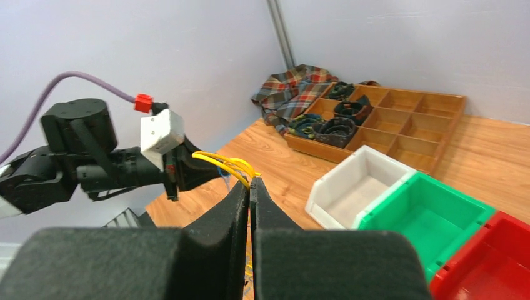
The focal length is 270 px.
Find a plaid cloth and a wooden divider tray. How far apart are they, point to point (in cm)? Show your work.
Plaid cloth: at (293, 87), depth: about 90.6 cm
Wooden divider tray: at (407, 128), depth: about 63.9 cm
Offset in the image plane: about 28.9 cm
Depth offset = 90.6 - 63.9 = 26.7 cm
Straight-line distance = sqrt(offset in the image plane^2 + depth offset^2) = sqrt(28.9^2 + 26.7^2) = 39.3 cm
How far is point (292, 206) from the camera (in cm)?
60.9
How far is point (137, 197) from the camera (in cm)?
80.9
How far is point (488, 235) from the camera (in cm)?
37.0
